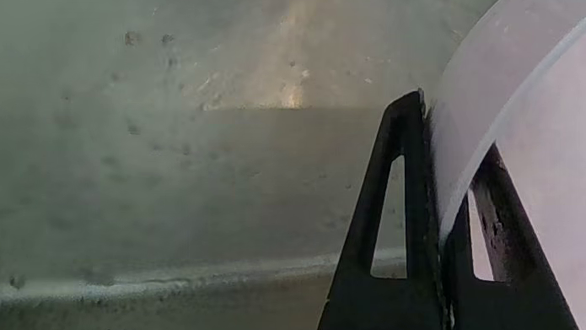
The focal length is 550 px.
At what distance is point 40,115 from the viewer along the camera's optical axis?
318mm

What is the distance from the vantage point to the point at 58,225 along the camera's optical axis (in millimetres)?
346

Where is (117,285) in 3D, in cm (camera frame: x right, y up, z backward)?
(-10.8, -7.5, -36.8)

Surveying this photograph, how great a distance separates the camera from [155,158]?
0.341 metres

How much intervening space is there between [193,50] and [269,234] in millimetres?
132

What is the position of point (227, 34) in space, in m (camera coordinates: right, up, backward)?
(-0.037, 0.075, -0.320)

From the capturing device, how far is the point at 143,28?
12.20 inches

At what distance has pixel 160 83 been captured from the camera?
324 millimetres

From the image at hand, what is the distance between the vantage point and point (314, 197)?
1.232 ft

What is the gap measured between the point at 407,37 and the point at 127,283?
237 millimetres

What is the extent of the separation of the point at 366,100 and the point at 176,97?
117mm

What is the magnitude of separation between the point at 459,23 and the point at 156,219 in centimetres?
23.1

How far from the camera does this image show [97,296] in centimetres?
36.6

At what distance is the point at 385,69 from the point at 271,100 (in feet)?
0.249

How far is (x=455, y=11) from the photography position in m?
0.341

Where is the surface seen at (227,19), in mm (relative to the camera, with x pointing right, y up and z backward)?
(-36, 83, -317)

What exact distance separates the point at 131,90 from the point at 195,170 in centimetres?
6.1

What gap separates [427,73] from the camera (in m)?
0.355
